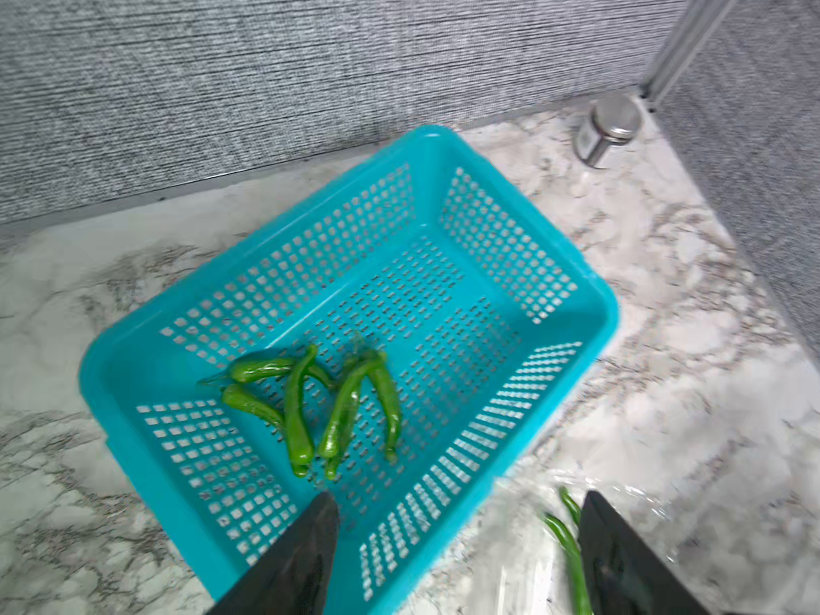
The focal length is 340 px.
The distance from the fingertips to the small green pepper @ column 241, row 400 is 28.5 cm.
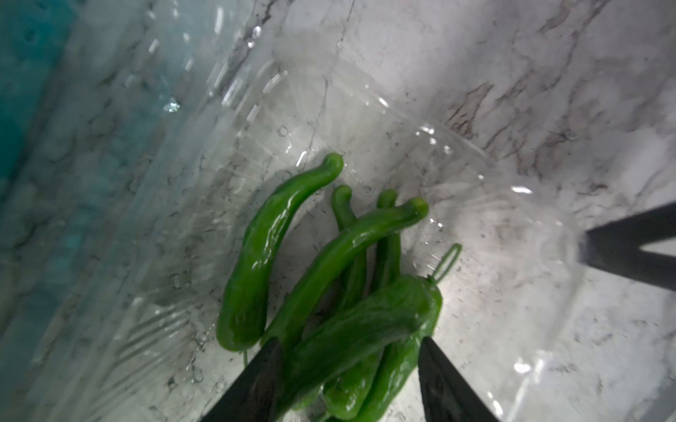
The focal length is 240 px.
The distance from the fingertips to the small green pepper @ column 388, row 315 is 2.2 cm.
